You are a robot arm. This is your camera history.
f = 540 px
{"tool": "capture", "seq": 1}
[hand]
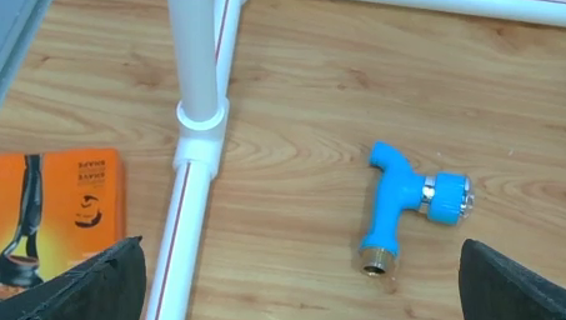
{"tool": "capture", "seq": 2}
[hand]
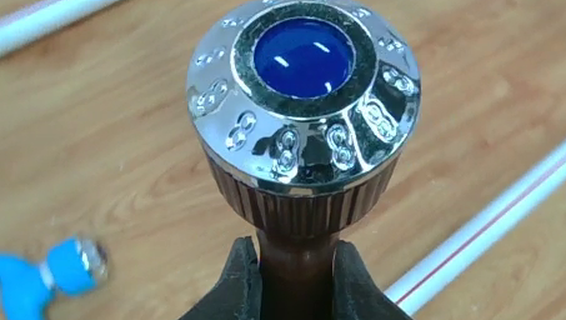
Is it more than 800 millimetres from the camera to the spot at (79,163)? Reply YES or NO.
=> NO
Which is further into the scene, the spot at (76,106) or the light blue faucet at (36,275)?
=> The spot at (76,106).
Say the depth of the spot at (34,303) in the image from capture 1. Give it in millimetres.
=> The depth is 97 millimetres.
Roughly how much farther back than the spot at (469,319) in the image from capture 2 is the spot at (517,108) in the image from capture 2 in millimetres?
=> Roughly 101 millimetres.
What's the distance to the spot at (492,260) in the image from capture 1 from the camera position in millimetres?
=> That's 123 millimetres.
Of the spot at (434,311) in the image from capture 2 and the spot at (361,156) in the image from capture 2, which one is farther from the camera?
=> The spot at (434,311) in the image from capture 2 is the more distant one.
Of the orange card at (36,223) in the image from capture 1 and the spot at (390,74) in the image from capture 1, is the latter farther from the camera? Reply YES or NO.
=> YES
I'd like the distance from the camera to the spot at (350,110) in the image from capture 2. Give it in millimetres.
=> About 90 millimetres from the camera.
